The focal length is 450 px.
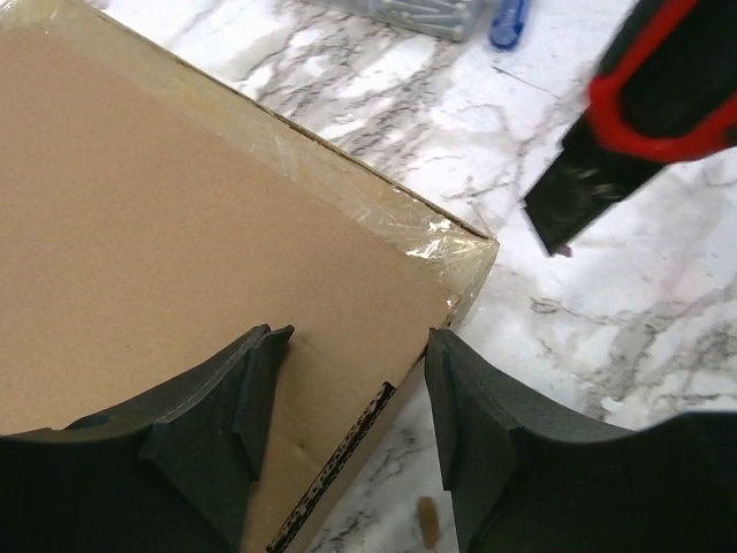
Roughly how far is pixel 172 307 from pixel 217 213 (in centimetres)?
3.8

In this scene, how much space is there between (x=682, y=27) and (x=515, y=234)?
162 mm

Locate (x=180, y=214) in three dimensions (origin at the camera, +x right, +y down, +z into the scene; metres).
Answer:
(-0.073, -0.025, 0.170)

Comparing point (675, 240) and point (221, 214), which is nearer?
point (221, 214)

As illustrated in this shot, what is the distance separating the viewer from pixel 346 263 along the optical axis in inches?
6.25

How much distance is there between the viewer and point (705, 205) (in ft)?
0.761

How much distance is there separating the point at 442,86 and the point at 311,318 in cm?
18.3

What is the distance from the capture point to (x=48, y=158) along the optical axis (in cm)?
18.2

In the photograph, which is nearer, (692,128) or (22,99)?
(692,128)

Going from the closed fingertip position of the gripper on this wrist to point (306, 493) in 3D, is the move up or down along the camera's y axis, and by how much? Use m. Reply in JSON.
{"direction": "down", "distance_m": 0.044}

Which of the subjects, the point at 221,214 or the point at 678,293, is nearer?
the point at 221,214

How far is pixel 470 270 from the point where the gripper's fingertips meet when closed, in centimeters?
4.7

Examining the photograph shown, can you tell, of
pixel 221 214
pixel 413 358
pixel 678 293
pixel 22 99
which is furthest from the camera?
pixel 678 293

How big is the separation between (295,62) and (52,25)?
12.5 centimetres

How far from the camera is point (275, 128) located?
18.0 centimetres

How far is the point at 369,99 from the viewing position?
0.266m

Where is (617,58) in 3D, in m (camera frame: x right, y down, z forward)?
(0.043, -0.039, 0.078)

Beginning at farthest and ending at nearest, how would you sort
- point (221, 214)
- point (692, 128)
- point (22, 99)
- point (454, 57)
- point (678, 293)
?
point (454, 57), point (678, 293), point (22, 99), point (221, 214), point (692, 128)

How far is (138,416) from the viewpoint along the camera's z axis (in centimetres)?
7.7

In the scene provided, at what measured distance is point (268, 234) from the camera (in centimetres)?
16.4

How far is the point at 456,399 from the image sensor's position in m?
0.105

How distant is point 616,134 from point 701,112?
15 mm

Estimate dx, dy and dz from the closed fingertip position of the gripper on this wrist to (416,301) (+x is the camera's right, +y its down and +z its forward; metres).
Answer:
(0.022, -0.012, 0.004)

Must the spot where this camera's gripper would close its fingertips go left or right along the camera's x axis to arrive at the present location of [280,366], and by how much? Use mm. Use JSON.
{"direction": "left", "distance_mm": 23}

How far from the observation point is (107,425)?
0.231 ft

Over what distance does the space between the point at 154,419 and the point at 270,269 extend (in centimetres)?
9.0

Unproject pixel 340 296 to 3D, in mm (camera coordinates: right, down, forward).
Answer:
(-11, 5, 155)
